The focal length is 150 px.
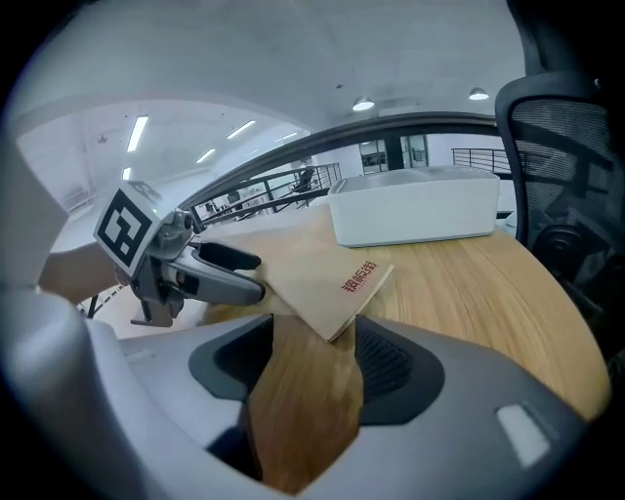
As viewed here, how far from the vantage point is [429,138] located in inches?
162.90

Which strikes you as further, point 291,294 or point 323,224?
point 323,224

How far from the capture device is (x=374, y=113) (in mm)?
4044

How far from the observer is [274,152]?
0.578 meters

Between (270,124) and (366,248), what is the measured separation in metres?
5.442

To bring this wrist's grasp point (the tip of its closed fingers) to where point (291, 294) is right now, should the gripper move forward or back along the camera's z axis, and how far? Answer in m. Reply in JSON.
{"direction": "forward", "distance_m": 0.051}

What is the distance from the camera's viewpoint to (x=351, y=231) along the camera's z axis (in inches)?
8.08

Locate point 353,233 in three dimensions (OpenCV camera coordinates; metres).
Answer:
(0.057, -0.015, 0.206)

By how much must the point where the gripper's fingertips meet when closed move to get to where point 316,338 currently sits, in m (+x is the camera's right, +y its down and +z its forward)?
(0.010, 0.026, 0.005)

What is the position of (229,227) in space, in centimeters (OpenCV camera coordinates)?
(-39.7, -8.1, 64.1)

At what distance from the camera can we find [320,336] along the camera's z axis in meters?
0.112

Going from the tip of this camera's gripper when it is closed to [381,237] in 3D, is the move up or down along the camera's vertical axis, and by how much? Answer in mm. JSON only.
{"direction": "up", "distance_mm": 62}

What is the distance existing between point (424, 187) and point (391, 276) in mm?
115

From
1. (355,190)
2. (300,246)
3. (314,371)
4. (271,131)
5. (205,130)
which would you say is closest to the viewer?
(314,371)

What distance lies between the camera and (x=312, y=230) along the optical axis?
32.1cm

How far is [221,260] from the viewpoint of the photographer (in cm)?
20.0

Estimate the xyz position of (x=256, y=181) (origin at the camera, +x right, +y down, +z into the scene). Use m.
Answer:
(-0.758, -0.841, 1.815)

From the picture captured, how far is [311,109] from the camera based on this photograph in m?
3.195

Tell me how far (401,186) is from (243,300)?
0.221 metres

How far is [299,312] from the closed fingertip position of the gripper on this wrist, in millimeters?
31

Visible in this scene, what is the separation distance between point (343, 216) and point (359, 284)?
0.095 metres

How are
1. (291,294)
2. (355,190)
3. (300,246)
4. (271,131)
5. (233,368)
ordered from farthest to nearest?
(271,131), (300,246), (355,190), (291,294), (233,368)

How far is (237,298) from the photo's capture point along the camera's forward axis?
13.6cm

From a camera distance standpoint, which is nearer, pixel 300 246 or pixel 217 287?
pixel 217 287

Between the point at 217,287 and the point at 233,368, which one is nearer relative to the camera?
the point at 233,368

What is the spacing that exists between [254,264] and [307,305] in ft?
0.408

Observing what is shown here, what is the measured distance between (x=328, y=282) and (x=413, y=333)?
0.110 m
